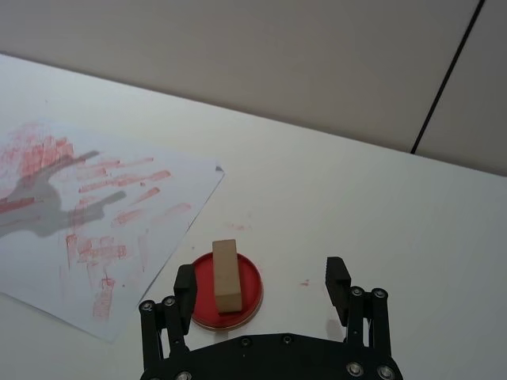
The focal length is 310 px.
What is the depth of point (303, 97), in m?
0.389
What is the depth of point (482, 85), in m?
0.303
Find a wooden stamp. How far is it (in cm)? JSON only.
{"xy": [226, 273], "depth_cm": 22.5}
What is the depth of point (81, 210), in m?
0.317
